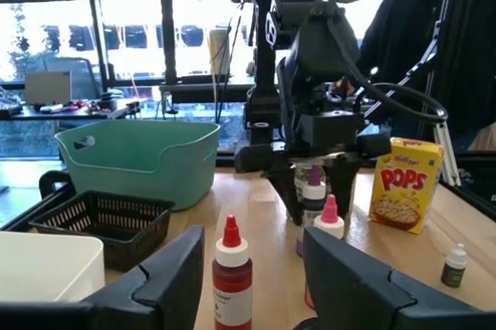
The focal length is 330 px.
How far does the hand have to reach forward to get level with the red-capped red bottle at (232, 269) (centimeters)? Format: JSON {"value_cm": 13}
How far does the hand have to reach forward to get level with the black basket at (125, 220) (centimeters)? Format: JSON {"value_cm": 34}
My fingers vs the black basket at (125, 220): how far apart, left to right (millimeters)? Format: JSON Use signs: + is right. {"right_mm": -158}
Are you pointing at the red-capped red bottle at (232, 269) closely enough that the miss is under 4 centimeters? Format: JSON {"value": false}
